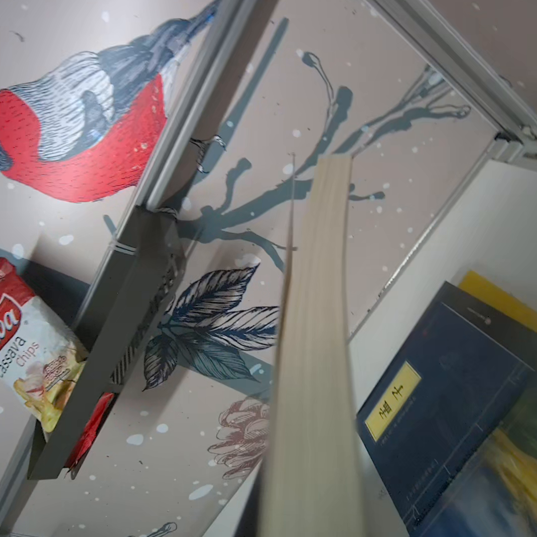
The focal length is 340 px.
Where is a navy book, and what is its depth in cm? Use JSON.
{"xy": [450, 385], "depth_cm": 34.7}
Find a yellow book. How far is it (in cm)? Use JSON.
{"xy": [478, 286], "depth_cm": 41.6}
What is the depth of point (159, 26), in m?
0.444
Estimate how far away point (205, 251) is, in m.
0.579
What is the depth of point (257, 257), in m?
0.595
